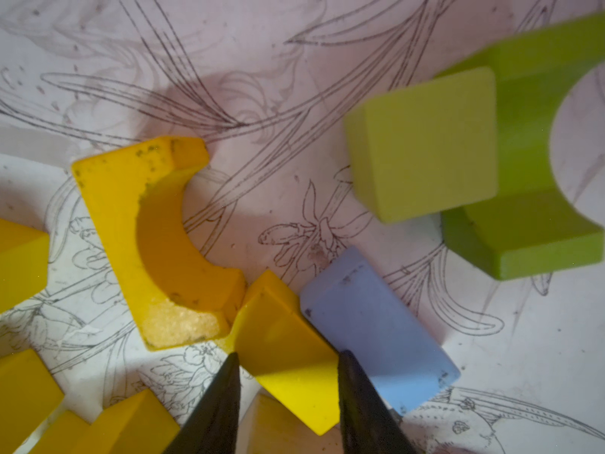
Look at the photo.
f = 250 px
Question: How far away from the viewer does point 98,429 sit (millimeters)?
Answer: 108 millimeters.

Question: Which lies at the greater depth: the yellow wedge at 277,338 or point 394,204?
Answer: The more distant is the yellow wedge at 277,338.

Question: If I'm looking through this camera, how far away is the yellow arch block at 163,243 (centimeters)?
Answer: Estimated at 8.3 centimeters.

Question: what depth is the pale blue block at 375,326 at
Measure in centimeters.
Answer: Approximately 9.5 centimeters.

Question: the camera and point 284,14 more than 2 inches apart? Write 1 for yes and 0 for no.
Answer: 1

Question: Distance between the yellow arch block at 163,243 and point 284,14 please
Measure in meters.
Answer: Around 0.080 meters, point to point.

